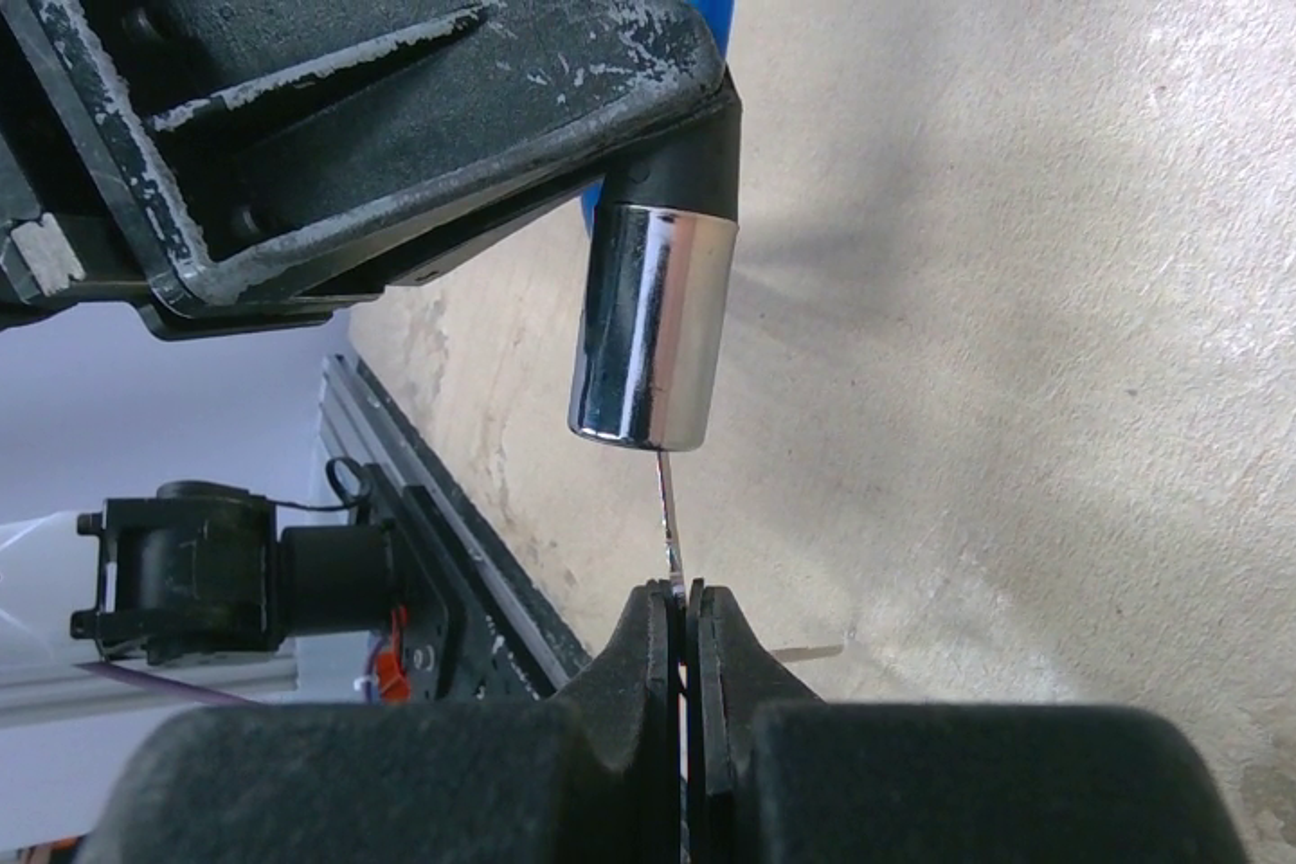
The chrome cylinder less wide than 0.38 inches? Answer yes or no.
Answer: No
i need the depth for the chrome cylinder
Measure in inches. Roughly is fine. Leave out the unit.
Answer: 5
